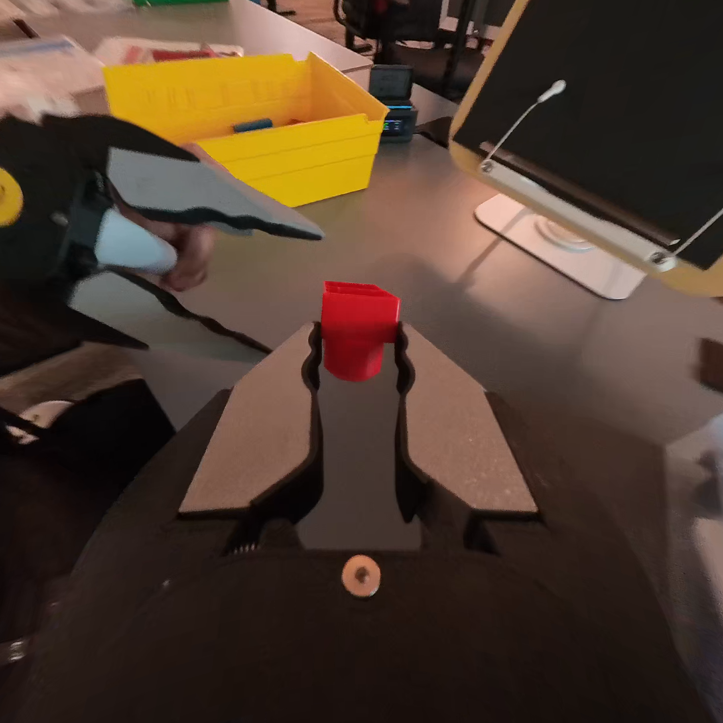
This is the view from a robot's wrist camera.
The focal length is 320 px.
Input: How far away does the open yellow bin at 292,167 sit from the point where this was shot? Reply in plain English.
Output: The open yellow bin at 292,167 lies at roughly 38.1 cm from the camera.
Input: How far away does the grey table at 495,345 sit from the point where this was shot? Reply in plain English.
Output: The grey table at 495,345 lies at roughly 33.9 cm from the camera.
Input: How far away does the dark monitor at 623,109 sit from the point where this was shot? Reply in plain English.
Output: The dark monitor at 623,109 lies at roughly 29.6 cm from the camera.
Input: How far away does the surface at 257,224 sit from the point where this was shot? Reply in plain English.
Output: The surface at 257,224 lies at roughly 15.7 cm from the camera.
Input: How far away does the surface at 589,335 sit from the point where this was shot? Reply in plain English.
Output: The surface at 589,335 lies at roughly 35.8 cm from the camera.
